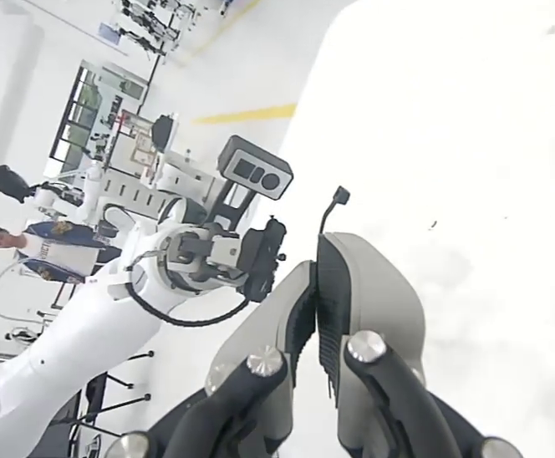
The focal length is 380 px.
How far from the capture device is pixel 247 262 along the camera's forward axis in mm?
363

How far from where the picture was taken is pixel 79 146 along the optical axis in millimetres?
5917

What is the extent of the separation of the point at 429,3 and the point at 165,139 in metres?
2.355

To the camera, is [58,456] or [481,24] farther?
[58,456]

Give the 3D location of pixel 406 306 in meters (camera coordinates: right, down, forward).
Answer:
(0.035, 0.021, 0.095)

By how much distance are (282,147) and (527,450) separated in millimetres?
652

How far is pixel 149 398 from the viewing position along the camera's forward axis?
10.292 feet

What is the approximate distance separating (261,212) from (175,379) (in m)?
2.453

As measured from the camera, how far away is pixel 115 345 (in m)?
0.446

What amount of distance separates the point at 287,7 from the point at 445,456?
12.359ft

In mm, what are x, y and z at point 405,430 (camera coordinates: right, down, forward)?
(24, 38, 64)

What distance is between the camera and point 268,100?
301.0cm

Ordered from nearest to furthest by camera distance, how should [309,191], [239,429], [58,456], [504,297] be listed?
[239,429]
[504,297]
[309,191]
[58,456]

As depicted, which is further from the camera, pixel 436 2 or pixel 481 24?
pixel 436 2

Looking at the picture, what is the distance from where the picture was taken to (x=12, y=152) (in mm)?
6096

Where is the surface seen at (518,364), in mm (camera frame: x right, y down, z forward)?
(187, 106, 260)

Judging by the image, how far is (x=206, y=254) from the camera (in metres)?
0.374

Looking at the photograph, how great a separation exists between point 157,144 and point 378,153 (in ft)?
7.822

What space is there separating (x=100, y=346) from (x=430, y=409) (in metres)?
0.454

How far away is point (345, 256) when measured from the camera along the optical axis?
10.8 centimetres

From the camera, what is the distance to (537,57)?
0.340m

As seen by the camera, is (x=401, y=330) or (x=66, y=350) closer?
(x=401, y=330)

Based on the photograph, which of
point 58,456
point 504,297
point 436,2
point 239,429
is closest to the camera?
point 239,429
